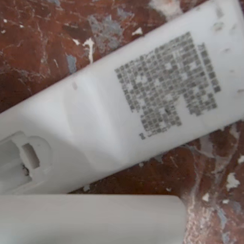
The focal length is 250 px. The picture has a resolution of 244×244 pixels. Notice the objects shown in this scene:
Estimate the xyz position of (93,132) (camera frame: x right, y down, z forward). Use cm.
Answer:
(-1.3, 0.5, 11.7)

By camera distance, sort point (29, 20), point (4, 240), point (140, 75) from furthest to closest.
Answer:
1. point (29, 20)
2. point (140, 75)
3. point (4, 240)

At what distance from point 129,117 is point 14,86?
0.069 meters

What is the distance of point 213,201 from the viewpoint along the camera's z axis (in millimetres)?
134

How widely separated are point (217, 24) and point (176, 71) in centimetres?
2.3

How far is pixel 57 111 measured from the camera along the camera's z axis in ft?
0.389

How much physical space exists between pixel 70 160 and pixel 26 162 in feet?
0.074

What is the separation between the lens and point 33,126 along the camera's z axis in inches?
4.75

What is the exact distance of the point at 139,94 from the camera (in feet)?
0.368

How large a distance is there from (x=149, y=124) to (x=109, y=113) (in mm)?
19

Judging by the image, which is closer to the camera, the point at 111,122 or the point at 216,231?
the point at 111,122

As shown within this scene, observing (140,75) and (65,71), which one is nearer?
(140,75)

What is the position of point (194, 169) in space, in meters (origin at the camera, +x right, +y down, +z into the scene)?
(0.038, 0.024, 0.133)

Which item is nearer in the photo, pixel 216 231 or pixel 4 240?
pixel 4 240

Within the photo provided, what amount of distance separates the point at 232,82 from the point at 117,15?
0.062 meters

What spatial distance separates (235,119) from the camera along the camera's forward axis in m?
0.112

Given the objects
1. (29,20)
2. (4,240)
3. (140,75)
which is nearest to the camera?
(4,240)

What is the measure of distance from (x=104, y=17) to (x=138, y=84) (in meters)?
0.040

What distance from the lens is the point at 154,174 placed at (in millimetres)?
136

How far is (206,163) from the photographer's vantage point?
13.1cm

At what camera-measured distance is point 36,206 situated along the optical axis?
9.7 cm

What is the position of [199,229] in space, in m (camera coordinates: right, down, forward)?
(0.043, 0.056, 0.137)

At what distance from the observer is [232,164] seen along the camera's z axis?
0.425ft
